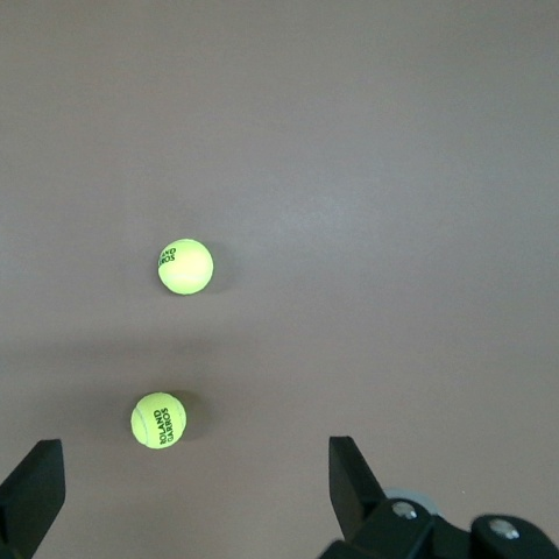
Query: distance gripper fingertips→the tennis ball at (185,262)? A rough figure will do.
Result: The Euclidean distance from the gripper fingertips to the tennis ball at (185,262) is 15 inches.
